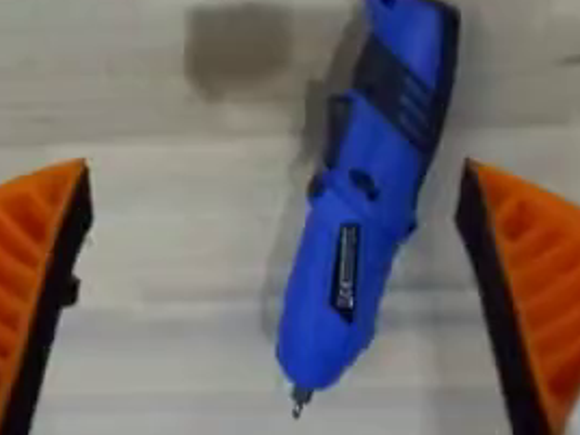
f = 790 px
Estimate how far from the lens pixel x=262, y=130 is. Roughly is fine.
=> about 0.40 m
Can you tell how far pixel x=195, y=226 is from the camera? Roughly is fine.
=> about 0.42 m
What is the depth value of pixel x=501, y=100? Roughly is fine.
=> about 0.39 m
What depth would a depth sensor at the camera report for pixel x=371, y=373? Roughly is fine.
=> about 0.45 m
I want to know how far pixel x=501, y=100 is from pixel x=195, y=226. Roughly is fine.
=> about 0.17 m
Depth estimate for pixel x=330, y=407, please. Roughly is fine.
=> about 0.46 m
